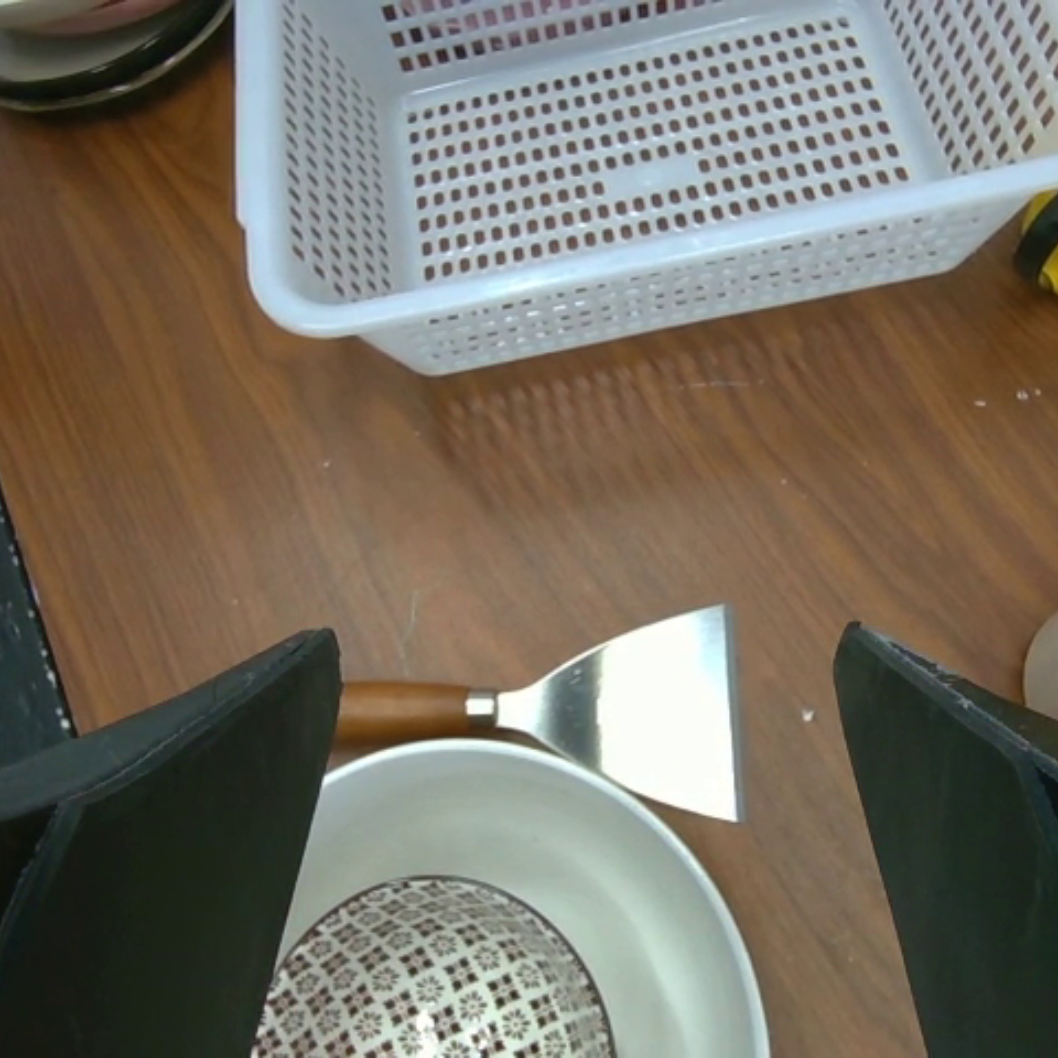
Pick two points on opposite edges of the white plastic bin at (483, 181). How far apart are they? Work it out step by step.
Physical size ≈ 31.5 cm
Opposite edges: (239, 187), (1056, 187)
Size in pixels = 1056 − 239 = 817 px
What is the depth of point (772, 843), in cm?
33.9
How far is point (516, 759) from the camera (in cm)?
27.9
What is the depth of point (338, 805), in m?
0.289
